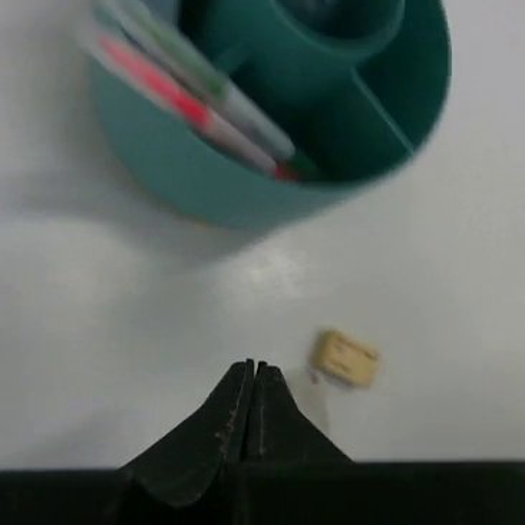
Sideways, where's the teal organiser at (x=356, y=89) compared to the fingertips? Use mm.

Right by 38mm

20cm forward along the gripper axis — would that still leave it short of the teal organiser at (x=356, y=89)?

No

